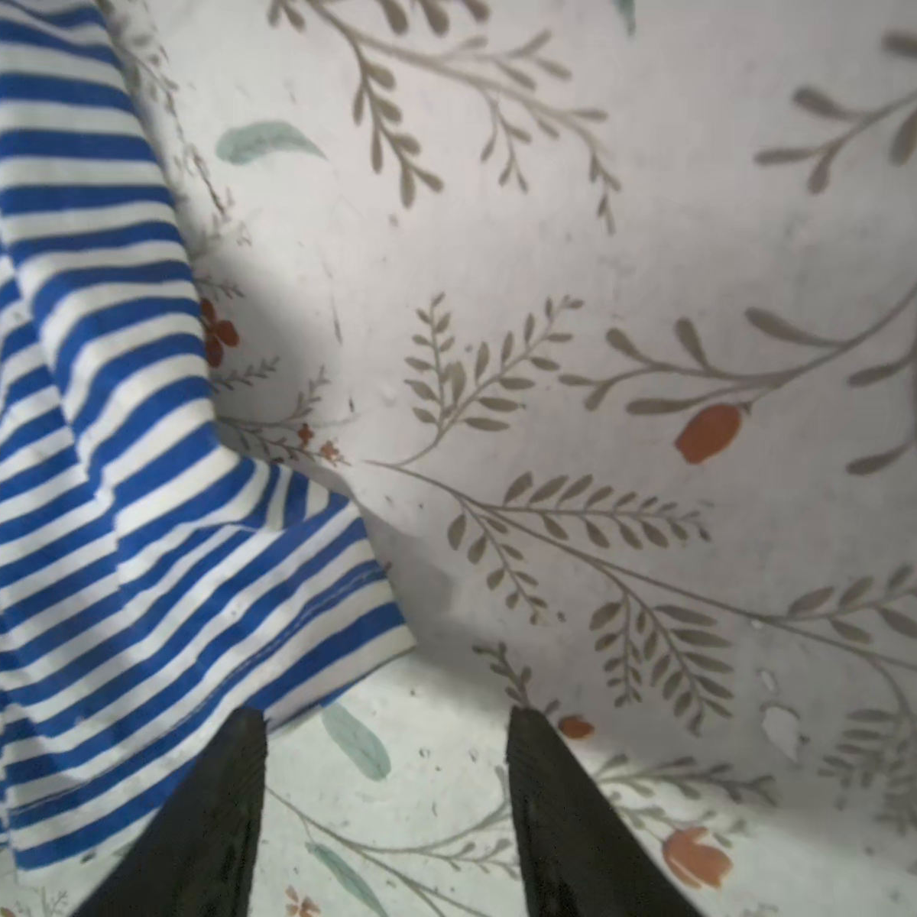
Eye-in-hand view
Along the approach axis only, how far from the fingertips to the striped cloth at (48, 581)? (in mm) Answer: 36 mm
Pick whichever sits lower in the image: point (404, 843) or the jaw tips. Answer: point (404, 843)
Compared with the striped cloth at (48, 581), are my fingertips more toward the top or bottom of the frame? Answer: bottom
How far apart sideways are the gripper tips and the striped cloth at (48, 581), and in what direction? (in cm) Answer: left 8.4 cm
